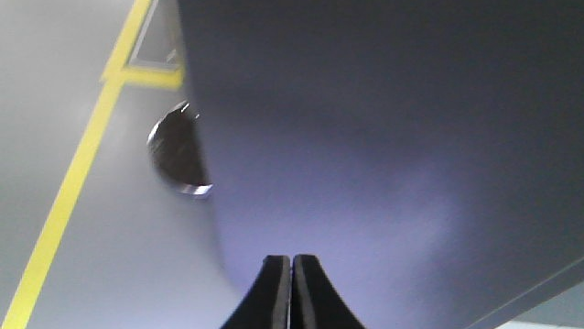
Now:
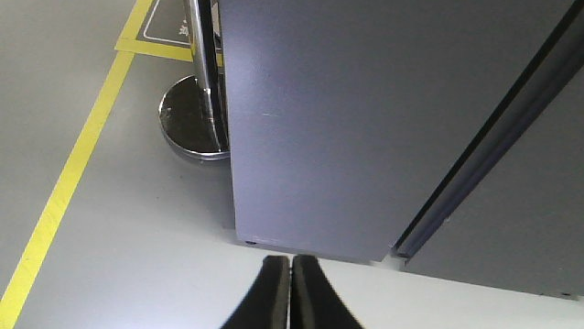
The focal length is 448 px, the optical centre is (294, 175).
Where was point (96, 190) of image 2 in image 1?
[83, 235]
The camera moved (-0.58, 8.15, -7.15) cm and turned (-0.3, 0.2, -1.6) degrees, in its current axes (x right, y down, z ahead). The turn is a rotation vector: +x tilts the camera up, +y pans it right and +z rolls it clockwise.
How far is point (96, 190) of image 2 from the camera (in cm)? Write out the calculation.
In image 1: (83, 235)
Lens distortion: small
With the camera's turn undone = (83, 235) rotated by (0.3, -0.2, 1.6) degrees = (80, 227)
Parallax in y = 227 - 190 = 37 px
Pixels from centre = 227 - 175 = 52 px
Depth = (focal length * move down - pixels from centre * move ahead) / parallax = (448 * 8.15 - 52 * (-7.15)) / 37 = (3651.2 - (-371.8)) / 37 = 4023 / 37 = 108.7 cm
